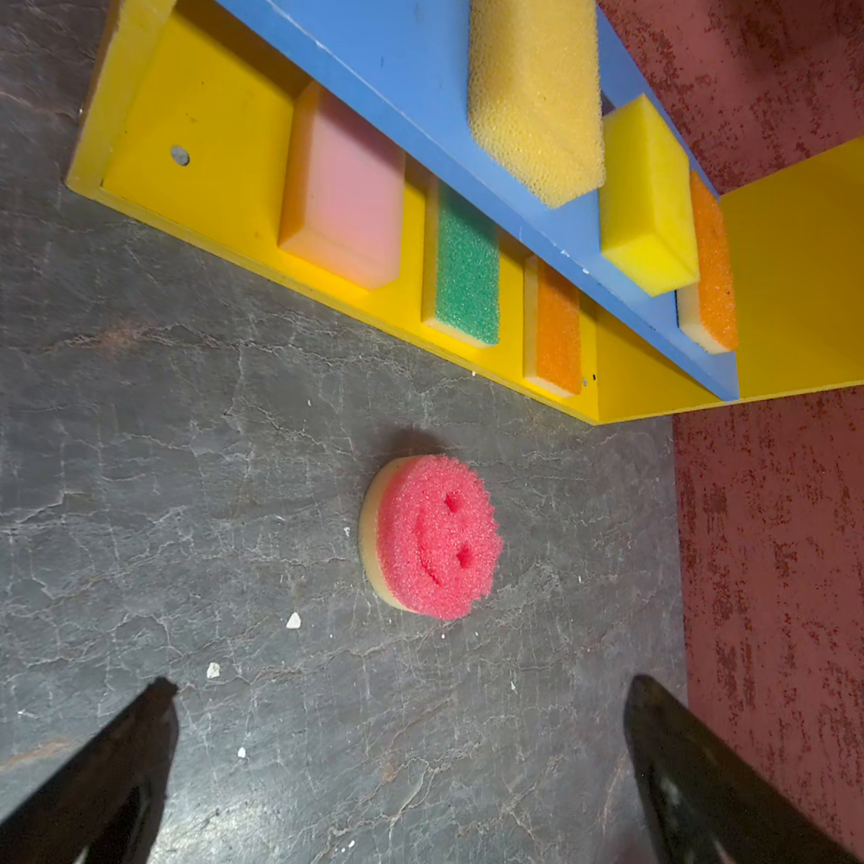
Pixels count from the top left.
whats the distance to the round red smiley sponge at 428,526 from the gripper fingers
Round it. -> 0.22 meters
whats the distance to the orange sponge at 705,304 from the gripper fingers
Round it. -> 0.36 meters
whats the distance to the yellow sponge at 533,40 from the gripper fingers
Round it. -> 0.23 meters
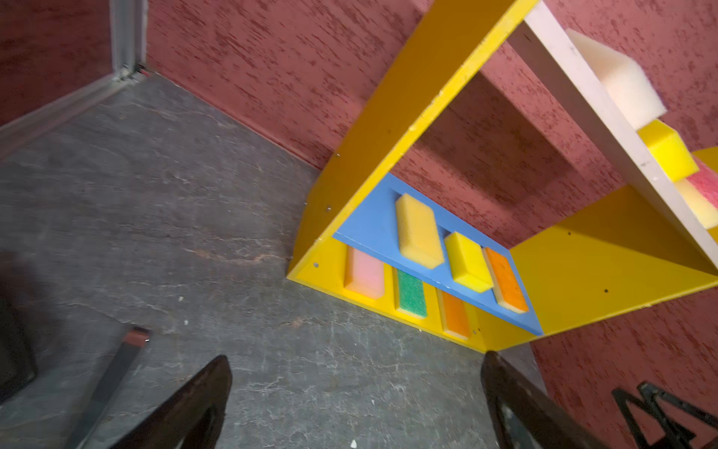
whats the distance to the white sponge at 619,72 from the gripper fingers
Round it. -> 0.30 meters
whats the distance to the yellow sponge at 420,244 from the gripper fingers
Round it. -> 0.30 meters
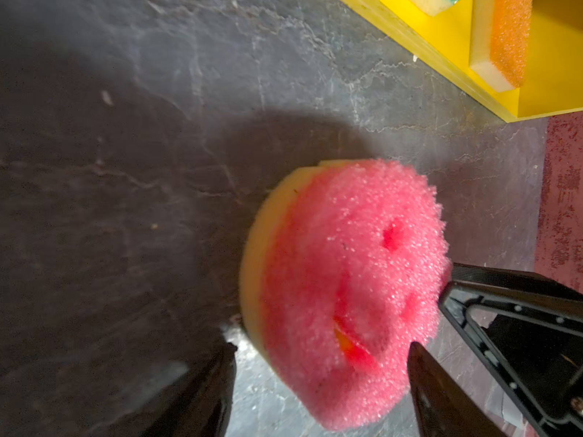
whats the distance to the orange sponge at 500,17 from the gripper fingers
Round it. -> 0.24 meters
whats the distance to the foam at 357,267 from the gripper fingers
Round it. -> 0.04 meters
